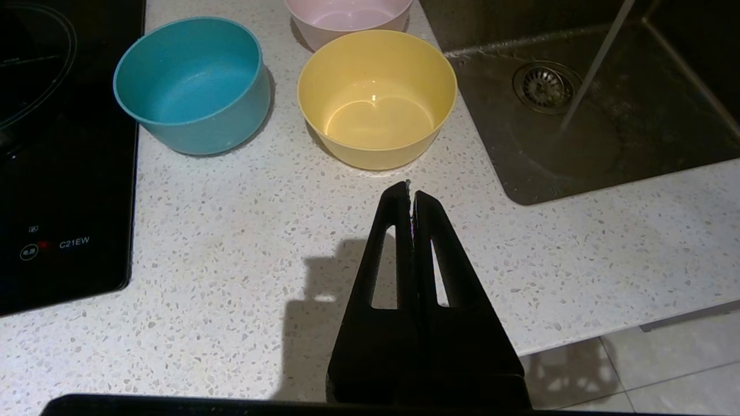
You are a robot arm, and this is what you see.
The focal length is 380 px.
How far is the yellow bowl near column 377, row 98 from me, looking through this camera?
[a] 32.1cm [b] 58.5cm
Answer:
[a]
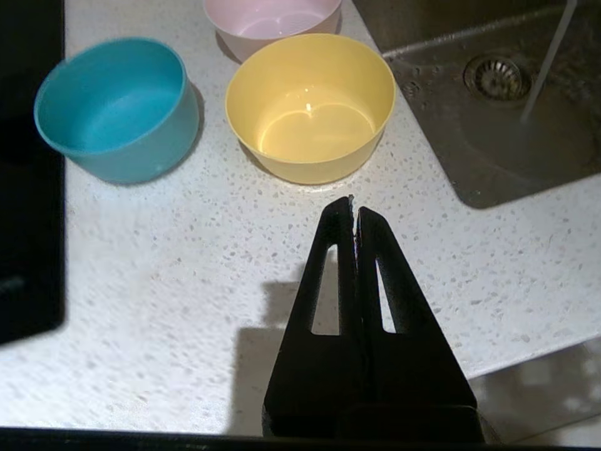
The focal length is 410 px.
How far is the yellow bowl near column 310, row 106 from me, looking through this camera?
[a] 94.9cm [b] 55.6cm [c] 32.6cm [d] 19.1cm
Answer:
[c]
